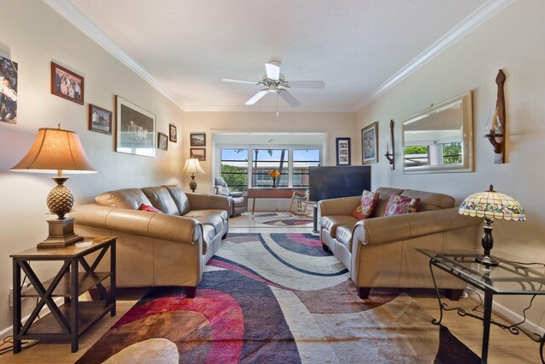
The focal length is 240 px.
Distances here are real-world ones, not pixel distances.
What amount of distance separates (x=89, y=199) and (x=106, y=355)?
4.69ft

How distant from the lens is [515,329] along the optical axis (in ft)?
5.44

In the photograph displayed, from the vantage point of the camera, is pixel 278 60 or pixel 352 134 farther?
pixel 352 134

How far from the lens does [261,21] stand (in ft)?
7.09

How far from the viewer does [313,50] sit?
8.74ft

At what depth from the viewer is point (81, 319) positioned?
1577 mm

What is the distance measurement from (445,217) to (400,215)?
33 cm

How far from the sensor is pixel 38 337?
1399mm

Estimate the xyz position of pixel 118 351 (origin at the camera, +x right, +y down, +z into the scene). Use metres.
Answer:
(-0.89, 0.98, 1.41)

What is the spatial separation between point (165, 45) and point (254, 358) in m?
2.92

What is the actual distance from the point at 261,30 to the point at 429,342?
2750 mm

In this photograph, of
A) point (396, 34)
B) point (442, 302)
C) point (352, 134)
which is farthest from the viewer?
point (352, 134)

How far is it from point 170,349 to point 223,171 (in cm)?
607

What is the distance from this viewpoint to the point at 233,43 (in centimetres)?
251

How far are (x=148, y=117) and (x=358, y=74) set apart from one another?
9.87ft

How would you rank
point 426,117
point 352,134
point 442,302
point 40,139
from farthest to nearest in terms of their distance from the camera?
point 352,134 > point 426,117 > point 442,302 > point 40,139

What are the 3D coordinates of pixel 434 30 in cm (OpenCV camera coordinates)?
(153, -143, 230)

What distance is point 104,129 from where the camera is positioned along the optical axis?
254cm

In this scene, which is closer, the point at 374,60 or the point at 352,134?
the point at 374,60

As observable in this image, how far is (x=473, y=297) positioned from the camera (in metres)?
2.06

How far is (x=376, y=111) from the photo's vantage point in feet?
13.6

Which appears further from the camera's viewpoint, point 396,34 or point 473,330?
point 396,34

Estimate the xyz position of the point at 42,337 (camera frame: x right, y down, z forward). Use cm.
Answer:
(-132, 89, 140)
